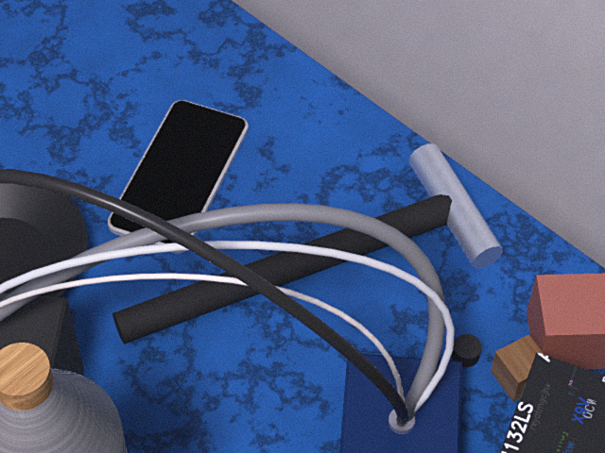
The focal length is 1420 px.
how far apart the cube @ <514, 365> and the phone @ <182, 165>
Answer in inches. 12.6
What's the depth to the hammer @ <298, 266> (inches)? 42.8
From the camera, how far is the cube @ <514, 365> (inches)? 40.6
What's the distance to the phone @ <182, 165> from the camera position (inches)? 45.6
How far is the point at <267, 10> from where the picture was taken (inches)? 68.8
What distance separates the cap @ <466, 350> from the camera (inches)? 41.6
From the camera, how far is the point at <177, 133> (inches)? 46.4
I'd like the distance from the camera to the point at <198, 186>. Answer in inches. 45.2
